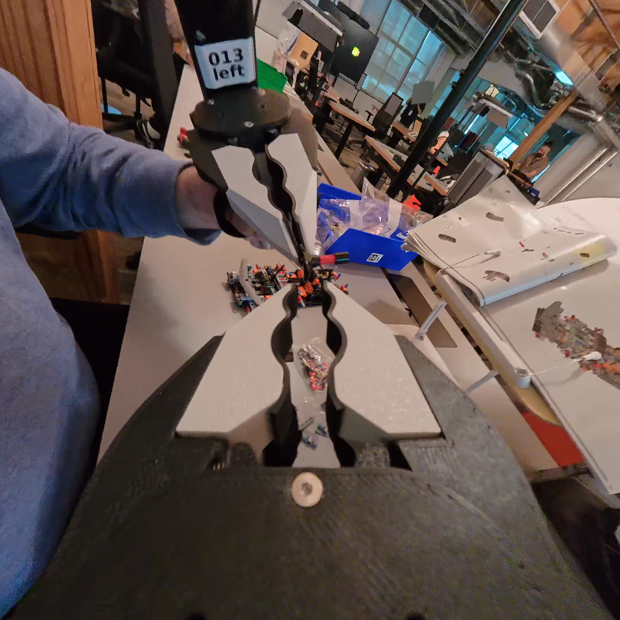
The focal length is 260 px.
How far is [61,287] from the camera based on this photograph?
738mm

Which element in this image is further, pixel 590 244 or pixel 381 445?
pixel 590 244

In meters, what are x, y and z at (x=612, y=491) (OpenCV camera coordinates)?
(0.326, 0.195, 0.280)

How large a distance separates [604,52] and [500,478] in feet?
27.671

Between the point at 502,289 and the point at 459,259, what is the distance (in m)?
0.092

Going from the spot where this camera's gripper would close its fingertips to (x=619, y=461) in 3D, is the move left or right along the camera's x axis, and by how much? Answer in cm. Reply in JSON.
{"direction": "right", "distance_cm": 34.1}

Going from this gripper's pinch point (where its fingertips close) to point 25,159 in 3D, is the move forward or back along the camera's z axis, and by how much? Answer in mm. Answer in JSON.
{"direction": "forward", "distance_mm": 109}

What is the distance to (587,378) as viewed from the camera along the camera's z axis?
0.325 metres

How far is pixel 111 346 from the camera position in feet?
1.289

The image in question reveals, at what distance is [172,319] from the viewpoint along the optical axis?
0.379 m

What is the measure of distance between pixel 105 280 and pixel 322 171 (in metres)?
0.921

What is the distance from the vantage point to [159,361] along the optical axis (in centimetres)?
33.3

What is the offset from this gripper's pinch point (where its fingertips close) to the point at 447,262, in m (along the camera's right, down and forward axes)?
(0.244, -0.070, 0.309)

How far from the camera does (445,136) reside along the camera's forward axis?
4039mm

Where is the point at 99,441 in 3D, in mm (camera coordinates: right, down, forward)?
(-236, 148, 292)

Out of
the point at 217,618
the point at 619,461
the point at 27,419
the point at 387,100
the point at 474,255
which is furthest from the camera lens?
the point at 387,100

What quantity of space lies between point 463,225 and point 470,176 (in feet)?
1.650

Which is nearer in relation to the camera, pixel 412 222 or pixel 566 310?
pixel 566 310

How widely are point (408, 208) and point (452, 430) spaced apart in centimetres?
70.3

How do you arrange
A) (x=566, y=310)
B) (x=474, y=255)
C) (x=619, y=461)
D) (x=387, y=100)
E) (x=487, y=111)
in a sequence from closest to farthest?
(x=619, y=461)
(x=566, y=310)
(x=474, y=255)
(x=487, y=111)
(x=387, y=100)

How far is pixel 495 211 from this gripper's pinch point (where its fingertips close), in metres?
0.511

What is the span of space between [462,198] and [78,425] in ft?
3.402

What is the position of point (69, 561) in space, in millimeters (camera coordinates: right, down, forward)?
(-40, 42, 44)

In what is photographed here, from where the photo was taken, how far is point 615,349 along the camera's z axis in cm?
32.9

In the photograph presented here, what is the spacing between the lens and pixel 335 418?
0.254ft

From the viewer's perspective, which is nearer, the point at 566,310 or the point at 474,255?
the point at 566,310

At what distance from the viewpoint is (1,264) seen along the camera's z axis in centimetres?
19.9
